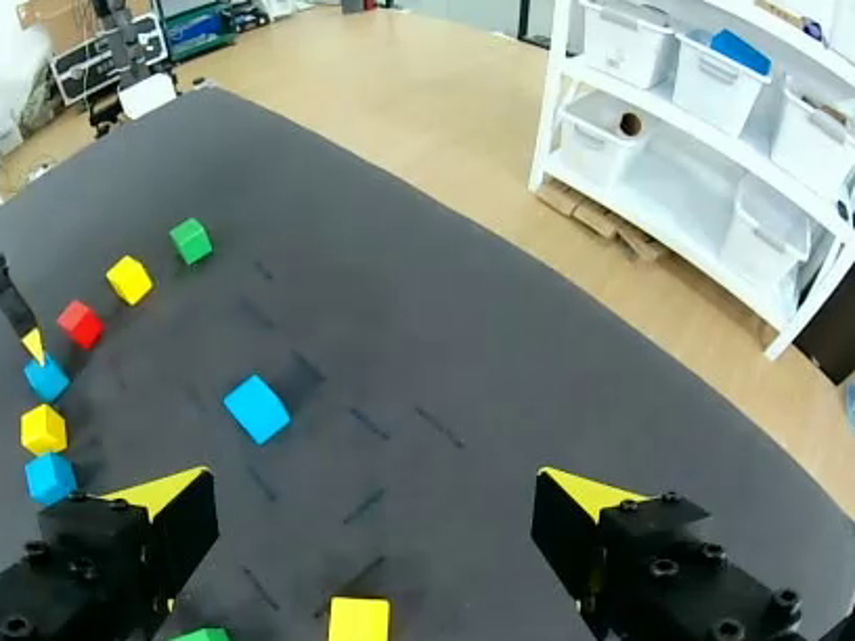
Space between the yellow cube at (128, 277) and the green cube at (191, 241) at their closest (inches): 1.4 in
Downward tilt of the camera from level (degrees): 53°
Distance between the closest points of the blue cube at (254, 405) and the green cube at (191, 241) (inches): 6.9 in
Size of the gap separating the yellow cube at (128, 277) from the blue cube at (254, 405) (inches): 6.8 in
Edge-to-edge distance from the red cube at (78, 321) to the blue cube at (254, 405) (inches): 7.0 in
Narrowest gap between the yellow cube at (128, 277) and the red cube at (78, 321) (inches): 1.3 in
